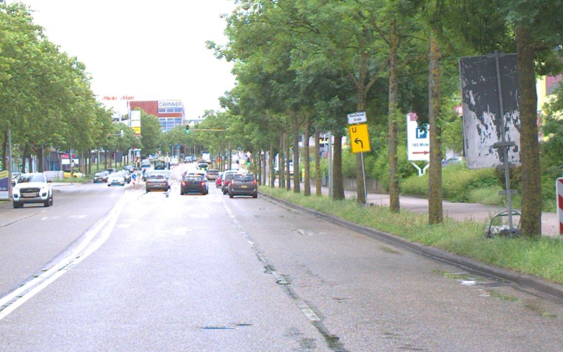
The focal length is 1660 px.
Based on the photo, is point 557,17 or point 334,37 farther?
point 334,37

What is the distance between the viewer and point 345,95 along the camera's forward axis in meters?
62.6

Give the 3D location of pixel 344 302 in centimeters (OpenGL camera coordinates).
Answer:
(75, -150, -1989)

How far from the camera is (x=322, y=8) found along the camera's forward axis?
172ft

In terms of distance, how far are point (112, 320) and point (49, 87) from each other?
61.4 meters

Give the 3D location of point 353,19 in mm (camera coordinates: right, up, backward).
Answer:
(2236, 4847, -52048)

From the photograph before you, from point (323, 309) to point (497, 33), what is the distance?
13.2 metres

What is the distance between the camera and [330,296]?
67.0ft

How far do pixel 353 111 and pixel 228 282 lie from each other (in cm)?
3971

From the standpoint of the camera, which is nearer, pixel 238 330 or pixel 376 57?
pixel 238 330

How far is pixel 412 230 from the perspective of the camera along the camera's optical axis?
128 ft

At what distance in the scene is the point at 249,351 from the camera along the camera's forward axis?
46.9ft

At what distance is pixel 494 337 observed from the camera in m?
15.8

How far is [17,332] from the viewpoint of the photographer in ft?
51.1

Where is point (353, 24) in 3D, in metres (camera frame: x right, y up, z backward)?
(2.25, 4.68, -51.97)

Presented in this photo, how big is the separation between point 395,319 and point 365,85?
4511 centimetres

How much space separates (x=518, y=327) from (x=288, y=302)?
3443 mm

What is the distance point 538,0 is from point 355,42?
31814 millimetres

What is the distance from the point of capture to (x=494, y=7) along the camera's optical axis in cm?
2550

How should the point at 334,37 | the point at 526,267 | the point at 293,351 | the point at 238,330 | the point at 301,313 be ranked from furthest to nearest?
the point at 334,37 → the point at 526,267 → the point at 301,313 → the point at 238,330 → the point at 293,351

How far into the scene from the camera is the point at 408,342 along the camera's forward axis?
15.2m

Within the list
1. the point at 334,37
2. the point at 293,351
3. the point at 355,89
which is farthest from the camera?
the point at 355,89

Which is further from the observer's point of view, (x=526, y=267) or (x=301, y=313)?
(x=526, y=267)
